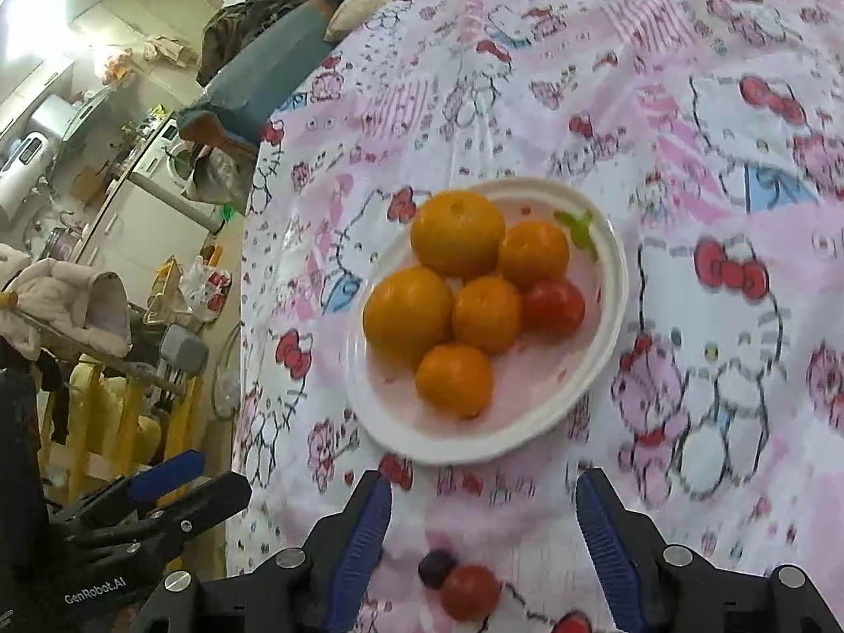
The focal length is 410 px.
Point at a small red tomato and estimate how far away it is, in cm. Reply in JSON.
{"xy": [551, 306], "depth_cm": 21.1}
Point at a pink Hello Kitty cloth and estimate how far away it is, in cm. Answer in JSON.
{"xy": [680, 91], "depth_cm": 22.1}
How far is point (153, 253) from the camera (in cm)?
177.2
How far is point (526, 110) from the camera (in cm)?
29.7
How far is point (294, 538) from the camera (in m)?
0.26
